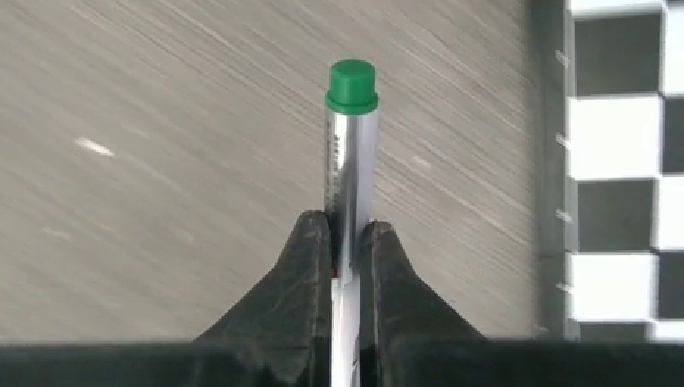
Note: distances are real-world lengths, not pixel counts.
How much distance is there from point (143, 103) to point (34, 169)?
83 mm

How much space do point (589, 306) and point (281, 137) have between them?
0.552ft

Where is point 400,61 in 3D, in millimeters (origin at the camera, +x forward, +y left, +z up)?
(289, -27, 61)

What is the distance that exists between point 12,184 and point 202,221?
0.114 metres

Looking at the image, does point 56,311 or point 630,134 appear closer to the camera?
point 630,134

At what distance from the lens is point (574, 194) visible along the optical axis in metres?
0.278

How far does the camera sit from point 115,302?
38.4 cm

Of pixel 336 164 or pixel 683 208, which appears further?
pixel 683 208

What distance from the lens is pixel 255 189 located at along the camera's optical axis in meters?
0.333

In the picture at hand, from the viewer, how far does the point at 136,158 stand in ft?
1.119

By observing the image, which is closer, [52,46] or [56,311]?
[52,46]

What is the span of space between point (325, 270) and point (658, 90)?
20.1 centimetres

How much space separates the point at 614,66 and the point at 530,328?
14.7cm

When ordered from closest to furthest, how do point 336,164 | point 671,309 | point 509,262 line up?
point 336,164 → point 671,309 → point 509,262

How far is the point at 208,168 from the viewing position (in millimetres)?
334

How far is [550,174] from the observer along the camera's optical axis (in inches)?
10.88

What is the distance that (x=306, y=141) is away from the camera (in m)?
0.316

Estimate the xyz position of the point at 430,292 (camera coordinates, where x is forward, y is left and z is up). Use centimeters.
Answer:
(9.8, -1.4, -1.5)

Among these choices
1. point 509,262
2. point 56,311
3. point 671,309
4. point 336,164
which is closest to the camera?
point 336,164

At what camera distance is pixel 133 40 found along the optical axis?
0.314 m

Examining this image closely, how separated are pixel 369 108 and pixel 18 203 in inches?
12.37

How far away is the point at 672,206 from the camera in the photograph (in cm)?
27.0

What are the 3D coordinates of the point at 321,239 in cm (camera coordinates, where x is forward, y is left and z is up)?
(12.7, 0.4, -0.9)
